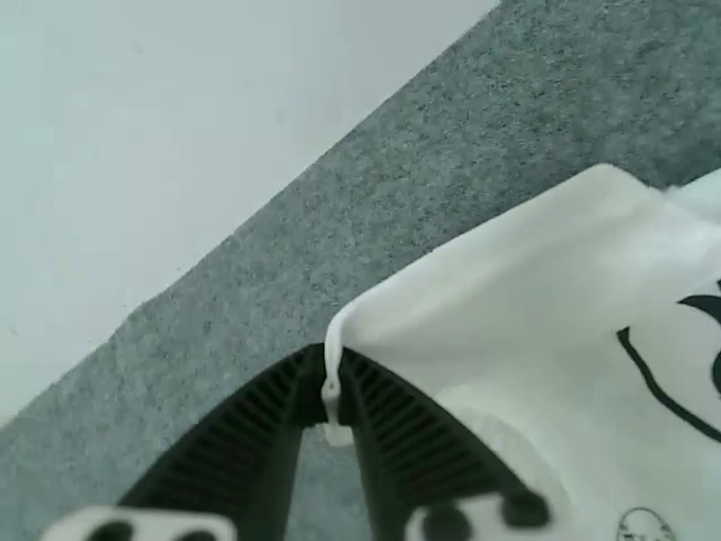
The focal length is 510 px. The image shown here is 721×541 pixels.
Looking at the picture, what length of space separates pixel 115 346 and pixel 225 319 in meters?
0.096

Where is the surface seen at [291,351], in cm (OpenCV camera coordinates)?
(-4.0, 4.7, 30.2)

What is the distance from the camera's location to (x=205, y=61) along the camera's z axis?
0.901 feet

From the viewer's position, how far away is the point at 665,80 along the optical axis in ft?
0.858

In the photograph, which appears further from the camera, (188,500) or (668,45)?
(668,45)

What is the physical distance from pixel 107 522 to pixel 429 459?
5.1cm

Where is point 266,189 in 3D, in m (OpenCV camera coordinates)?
(-0.063, -0.056, 0.348)

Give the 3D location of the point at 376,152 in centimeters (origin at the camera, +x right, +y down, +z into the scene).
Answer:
(1.2, -7.6, 32.6)

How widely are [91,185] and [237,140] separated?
88mm

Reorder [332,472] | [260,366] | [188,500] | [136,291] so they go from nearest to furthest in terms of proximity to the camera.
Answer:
[188,500] → [332,472] → [260,366] → [136,291]

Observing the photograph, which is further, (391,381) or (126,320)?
(126,320)

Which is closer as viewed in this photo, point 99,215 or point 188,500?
point 188,500

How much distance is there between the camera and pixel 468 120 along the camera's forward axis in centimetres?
30.5

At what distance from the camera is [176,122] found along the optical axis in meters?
0.292

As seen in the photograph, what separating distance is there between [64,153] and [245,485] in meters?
0.256

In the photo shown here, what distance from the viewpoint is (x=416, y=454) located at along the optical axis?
92 millimetres

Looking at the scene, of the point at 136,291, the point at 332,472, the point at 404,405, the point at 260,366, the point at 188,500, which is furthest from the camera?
the point at 136,291

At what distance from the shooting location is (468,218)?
0.926 feet

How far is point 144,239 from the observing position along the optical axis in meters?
0.336

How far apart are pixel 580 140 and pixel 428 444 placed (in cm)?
22.9

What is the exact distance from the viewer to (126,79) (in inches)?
10.36

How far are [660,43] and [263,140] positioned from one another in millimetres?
230

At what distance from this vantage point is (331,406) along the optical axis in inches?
4.80
